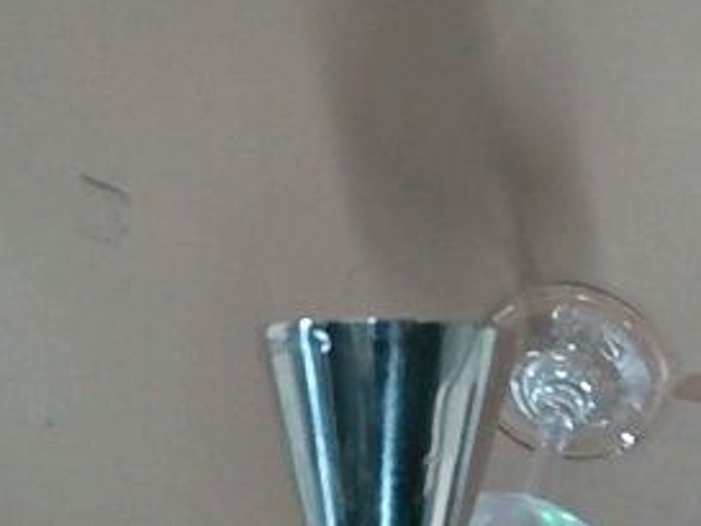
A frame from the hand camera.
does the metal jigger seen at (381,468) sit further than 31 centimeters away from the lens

no

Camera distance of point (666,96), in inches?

About 11.7 inches from the camera.

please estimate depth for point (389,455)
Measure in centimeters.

Maybe 13.5 centimeters.

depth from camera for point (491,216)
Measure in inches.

That's 13.1 inches.

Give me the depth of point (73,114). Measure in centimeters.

Maybe 37.1 centimeters.

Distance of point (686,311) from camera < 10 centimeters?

no

